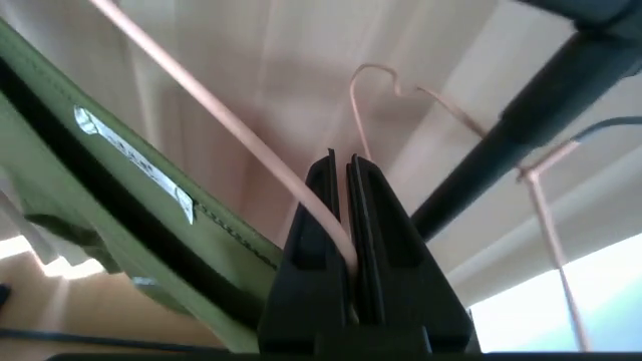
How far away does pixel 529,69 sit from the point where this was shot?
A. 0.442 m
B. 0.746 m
A
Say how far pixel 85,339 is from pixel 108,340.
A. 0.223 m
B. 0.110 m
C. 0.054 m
C
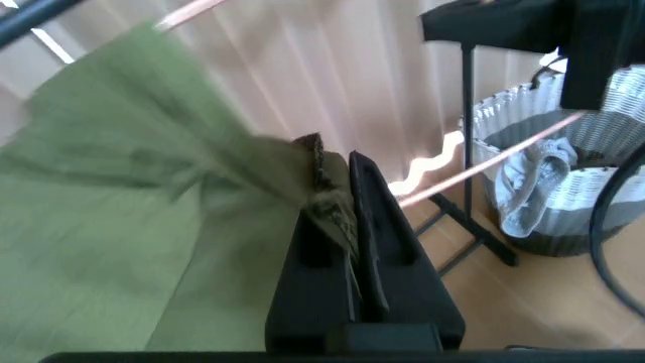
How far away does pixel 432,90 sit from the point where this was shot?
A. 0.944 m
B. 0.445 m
A
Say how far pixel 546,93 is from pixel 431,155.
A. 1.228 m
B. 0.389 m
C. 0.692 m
B
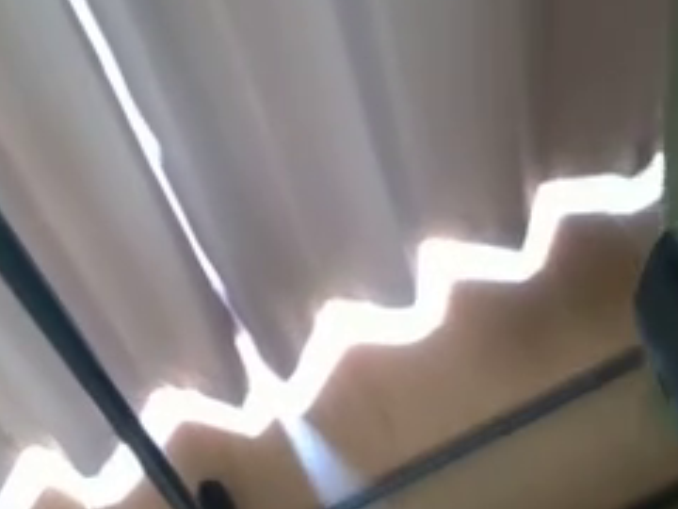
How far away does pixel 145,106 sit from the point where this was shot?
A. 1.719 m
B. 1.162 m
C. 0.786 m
C
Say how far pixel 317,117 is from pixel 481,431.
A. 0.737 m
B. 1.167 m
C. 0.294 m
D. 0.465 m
D
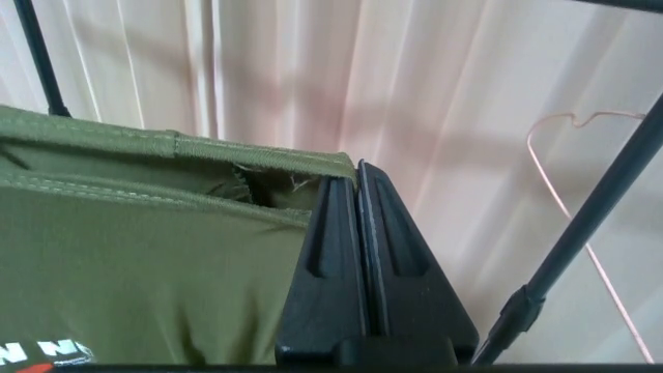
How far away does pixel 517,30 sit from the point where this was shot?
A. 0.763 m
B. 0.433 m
B
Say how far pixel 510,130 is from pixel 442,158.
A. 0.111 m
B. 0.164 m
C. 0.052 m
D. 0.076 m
A
